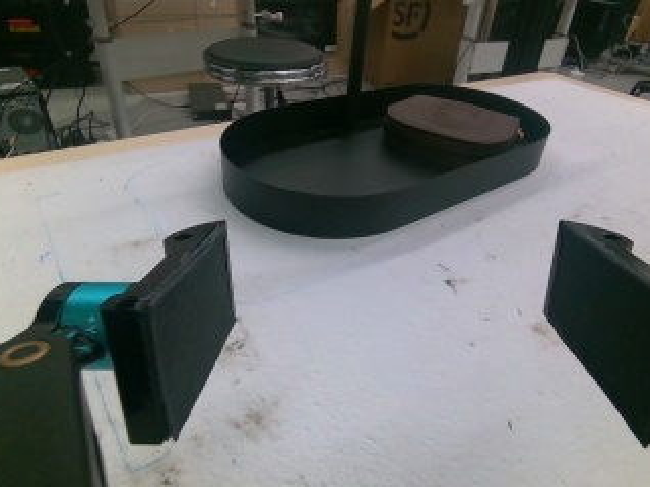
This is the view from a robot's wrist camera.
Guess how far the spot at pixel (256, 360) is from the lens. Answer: 19.3 centimeters
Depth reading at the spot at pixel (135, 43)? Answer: 156.8 centimeters
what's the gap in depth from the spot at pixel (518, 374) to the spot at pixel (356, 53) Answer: 17.4 centimeters
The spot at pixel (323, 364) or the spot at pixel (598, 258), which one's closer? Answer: The spot at pixel (598, 258)
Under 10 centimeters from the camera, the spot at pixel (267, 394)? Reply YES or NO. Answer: NO
